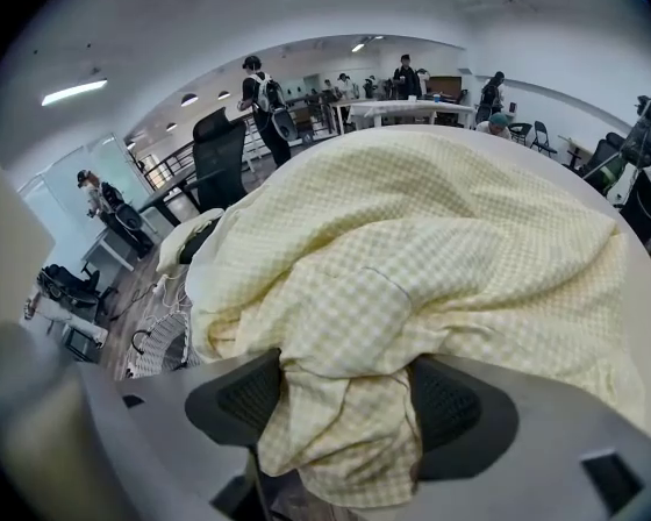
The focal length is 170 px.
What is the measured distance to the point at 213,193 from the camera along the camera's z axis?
4.379ft

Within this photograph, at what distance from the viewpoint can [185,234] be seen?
104.5cm

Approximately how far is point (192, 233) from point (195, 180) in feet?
1.927

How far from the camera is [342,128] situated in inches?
145.32

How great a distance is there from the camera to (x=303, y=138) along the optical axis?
4.220m

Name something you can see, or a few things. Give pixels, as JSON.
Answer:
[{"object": "yellow checked garment", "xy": [433, 257]}]

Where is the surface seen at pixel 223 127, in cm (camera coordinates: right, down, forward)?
(-79.6, -101.9, 108.3)

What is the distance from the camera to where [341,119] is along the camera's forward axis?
3.488 metres

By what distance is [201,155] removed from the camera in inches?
47.65

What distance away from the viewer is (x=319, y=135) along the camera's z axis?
4422 millimetres

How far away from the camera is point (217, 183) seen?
4.255 ft

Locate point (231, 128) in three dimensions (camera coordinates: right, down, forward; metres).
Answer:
(-0.725, -0.999, 1.091)
